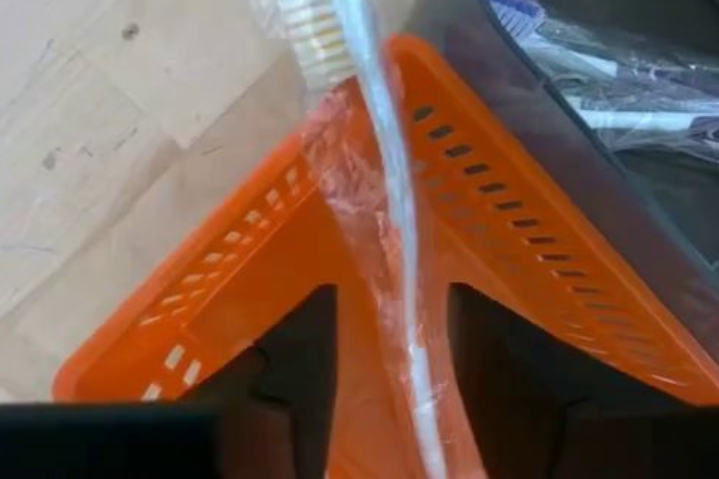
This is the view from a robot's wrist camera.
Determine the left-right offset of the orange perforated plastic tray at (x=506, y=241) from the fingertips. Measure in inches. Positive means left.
-1.5

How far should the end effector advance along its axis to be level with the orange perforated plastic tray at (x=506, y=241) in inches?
1.4

